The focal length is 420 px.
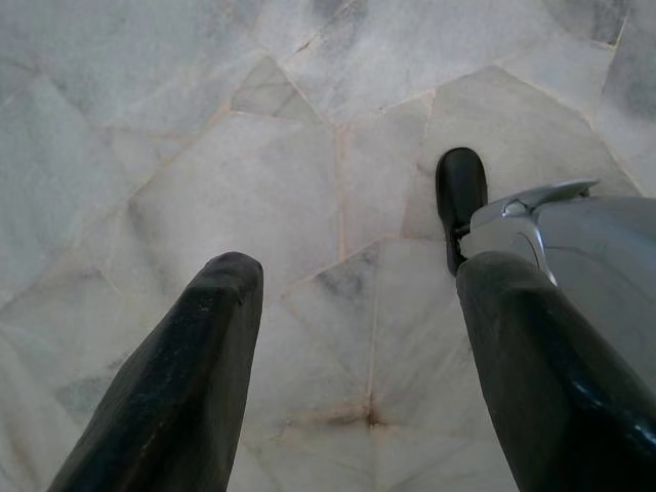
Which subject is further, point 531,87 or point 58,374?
point 58,374

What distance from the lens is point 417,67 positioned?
1.923 feet

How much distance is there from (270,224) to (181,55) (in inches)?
11.26

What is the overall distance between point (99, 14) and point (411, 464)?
861 mm

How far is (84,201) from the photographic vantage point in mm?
679

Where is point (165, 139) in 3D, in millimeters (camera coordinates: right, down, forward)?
(-258, -165, 645)

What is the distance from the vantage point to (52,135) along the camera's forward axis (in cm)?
66.8

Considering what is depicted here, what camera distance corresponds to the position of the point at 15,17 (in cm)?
64.5

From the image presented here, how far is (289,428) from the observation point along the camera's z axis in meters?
0.693

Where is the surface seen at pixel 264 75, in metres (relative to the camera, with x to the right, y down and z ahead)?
(-0.098, -0.252, 0.613)

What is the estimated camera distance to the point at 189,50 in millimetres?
619

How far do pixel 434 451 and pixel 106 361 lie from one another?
22.80 inches

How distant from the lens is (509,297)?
75 mm

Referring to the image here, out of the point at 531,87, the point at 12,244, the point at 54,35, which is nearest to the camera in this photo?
the point at 531,87

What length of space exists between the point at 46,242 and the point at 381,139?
23.04 inches

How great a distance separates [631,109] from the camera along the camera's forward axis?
1.853 ft

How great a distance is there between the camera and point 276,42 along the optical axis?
60.4cm

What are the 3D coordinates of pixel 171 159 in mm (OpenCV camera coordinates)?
(-249, -135, 649)

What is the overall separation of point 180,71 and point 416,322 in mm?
526

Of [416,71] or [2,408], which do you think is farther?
[2,408]

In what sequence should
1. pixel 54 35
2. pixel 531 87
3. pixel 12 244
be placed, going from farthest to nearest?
pixel 12 244 → pixel 54 35 → pixel 531 87

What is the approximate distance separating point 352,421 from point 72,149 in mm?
635

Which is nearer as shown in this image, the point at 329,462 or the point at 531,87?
the point at 531,87
